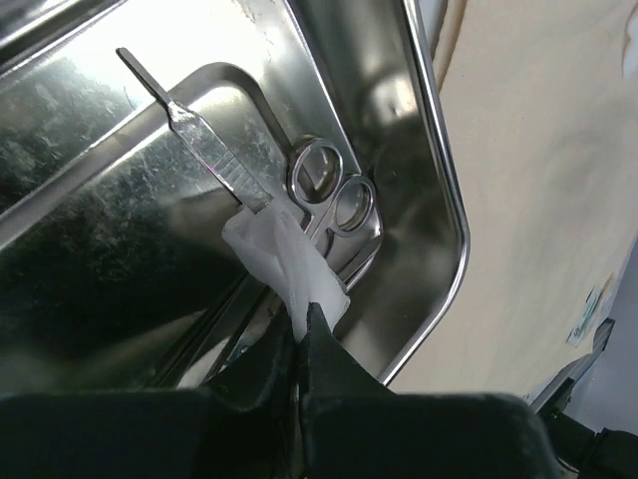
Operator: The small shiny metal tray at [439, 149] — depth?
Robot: 13.2cm
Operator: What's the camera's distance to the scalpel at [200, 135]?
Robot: 11.9cm
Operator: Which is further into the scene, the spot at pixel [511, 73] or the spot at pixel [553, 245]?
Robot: The spot at pixel [553, 245]
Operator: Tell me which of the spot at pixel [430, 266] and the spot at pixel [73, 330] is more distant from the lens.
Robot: The spot at pixel [430, 266]
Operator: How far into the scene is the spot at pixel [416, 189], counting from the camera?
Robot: 15.8cm
